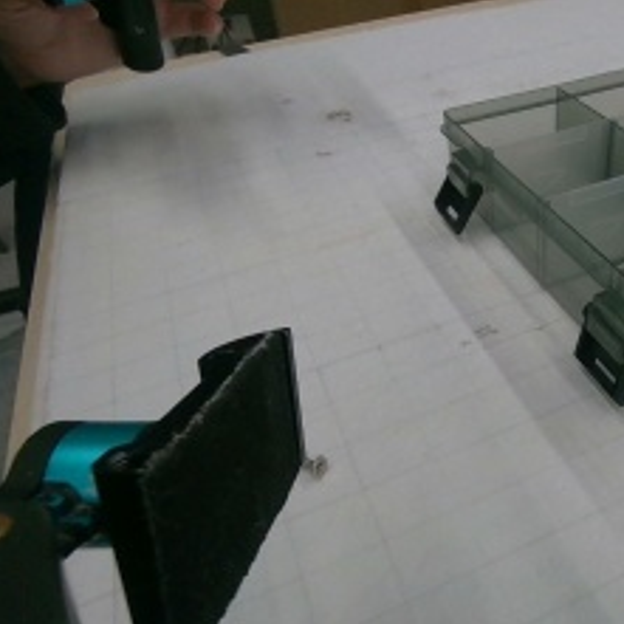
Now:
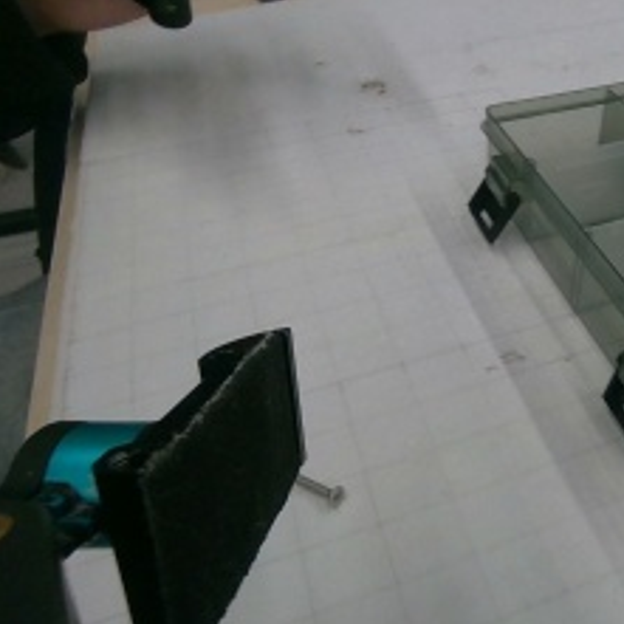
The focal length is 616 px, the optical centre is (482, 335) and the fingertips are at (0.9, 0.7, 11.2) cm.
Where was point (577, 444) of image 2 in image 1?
[553, 401]
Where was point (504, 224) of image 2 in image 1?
[468, 214]
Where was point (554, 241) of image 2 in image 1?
[520, 228]
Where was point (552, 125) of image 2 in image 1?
[509, 123]
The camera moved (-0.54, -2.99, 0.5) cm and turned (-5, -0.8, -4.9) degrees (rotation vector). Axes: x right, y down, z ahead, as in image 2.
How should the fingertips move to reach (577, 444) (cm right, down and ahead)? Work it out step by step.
In image 1: (553, 401)
Lens distortion: small
Without the rotation = (553, 401) rotated by (5, 0.8, 4.9) degrees = (558, 353)
Disparity in y = 353 - 444 = -91 px
Pixels from centre = 353 - 335 = 18 px
Depth = (focal length · move down - pixels from centre · move ahead) / disparity = (616 · (-2.99) - 18 · 0.5) / (-91) = (-1841.84 - 9) / (-91) = -1850.84 / (-91) = 20.3 cm
Right of the camera = (x - centre x) · depth / focal length = (577 - 482) · 20.3 / 616 = 3.1 cm
Down from the camera = (y - centre y) · depth / focal length = (444 - 335) · 20.3 / 616 = 3.6 cm
Offset = (right, down, depth) - fingertips = (3.1, 3.6, 20.3) - (0.9, 0.7, 11.2) = (2.2, 2.9, 9.1) cm
Would closing now pinch that exact spot? no
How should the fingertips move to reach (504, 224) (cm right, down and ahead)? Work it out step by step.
In image 1: (468, 214)
Lens distortion: small
Without the rotation = (468, 214) rotated by (5, 0.8, 4.9) degrees = (489, 157)
Disparity in y = 157 - 224 = -67 px
Pixels from centre = 157 - 335 = -178 px
Depth = (focal length · move down - pixels from centre · move ahead) / disparity = (616 · (-2.99) - (-178) · 0.5) / (-67) = (-1841.84 - (-89)) / (-67) = -1752.84 / (-67) = 26.2 cm
Right of the camera = (x - centre x) · depth / focal length = (504 - 482) · 26.2 / 616 = 0.9 cm
Down from the camera = (y - centre y) · depth / focal length = (224 - 335) · 26.2 / 616 = -4.7 cm
Offset = (right, down, depth) - fingertips = (0.9, -4.7, 26.2) - (0.9, 0.7, 11.2) = (0.0, -5.4, 15.0) cm
Would closing now pinch that exact spot? no
